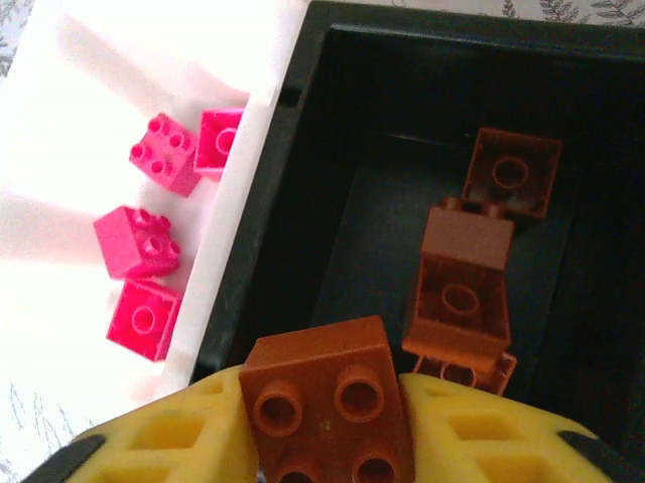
**Question:** What distance separates the orange-brown lego brick seen at (323, 392) from the camera?
**Answer:** About 3.2 inches.

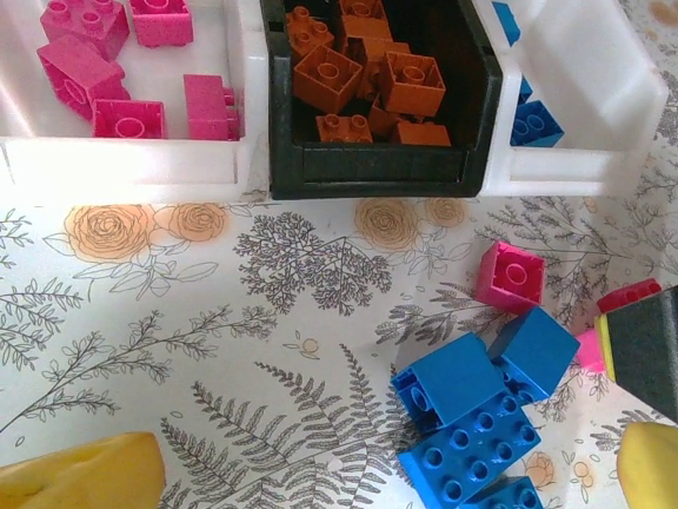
**Question:** What distance separates the trays seen at (130, 164) from the camera?
**Answer:** About 7.8 inches.

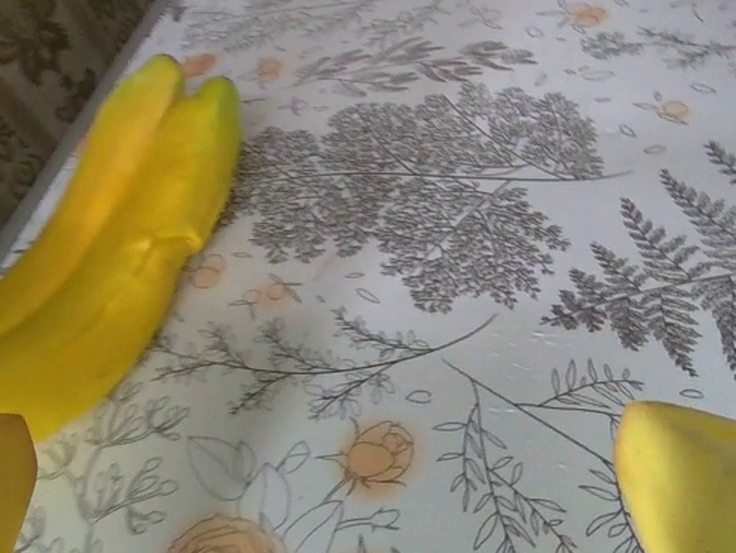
**Question:** What distance separates the banana seen at (111, 271) from the camera?
**Answer:** About 7.7 inches.

